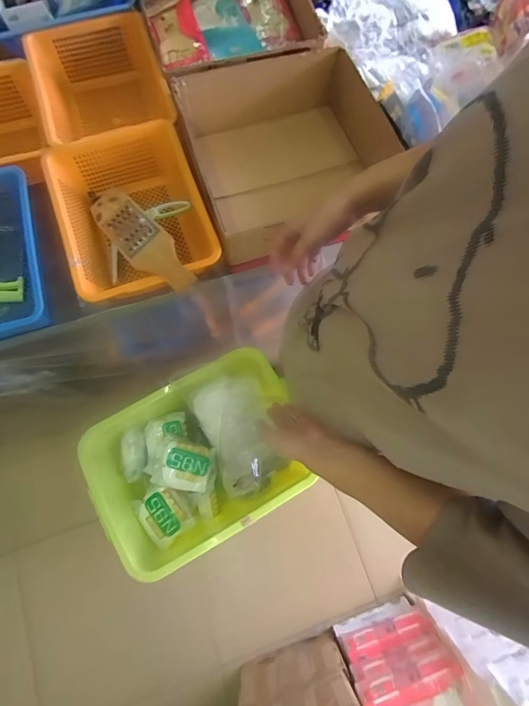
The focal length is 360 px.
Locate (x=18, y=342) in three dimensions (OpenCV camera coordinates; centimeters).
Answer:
(-52.7, -2.2, 76.6)

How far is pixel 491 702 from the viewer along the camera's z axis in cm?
88.4

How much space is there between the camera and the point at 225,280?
2.705ft

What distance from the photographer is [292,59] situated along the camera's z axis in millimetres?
792

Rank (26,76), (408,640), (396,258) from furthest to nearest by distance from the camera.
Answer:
(408,640)
(26,76)
(396,258)

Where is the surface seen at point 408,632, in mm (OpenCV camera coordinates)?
(437, 846, 1105)

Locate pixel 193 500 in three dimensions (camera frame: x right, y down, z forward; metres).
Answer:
(-0.178, 0.372, 0.911)

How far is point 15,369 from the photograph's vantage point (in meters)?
0.846

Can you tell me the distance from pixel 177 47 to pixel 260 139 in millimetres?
348

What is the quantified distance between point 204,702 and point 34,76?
6.197 feet

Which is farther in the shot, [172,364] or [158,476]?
[172,364]

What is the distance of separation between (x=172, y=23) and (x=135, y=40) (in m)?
0.153

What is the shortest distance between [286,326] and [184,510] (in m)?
0.542

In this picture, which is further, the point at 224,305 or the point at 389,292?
the point at 224,305

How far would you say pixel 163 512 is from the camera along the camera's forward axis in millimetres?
891

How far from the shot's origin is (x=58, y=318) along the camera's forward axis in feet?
2.502

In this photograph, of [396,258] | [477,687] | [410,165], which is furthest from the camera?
[477,687]

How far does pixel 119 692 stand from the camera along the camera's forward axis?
1.216m

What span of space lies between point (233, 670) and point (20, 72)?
1900 millimetres

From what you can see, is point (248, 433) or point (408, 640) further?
point (408, 640)

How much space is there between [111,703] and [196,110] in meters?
1.779

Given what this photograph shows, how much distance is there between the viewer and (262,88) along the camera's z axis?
81.8 cm

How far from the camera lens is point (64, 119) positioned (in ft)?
3.059
